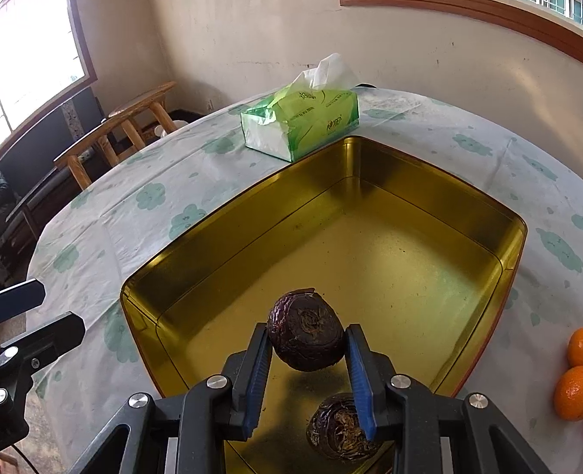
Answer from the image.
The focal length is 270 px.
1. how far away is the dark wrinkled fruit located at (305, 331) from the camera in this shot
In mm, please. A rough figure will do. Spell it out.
one hundred three millimetres
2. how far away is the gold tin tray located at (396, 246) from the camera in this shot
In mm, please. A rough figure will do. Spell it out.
one hundred ninety-eight millimetres
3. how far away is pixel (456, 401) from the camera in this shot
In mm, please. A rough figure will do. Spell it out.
sixty-one millimetres
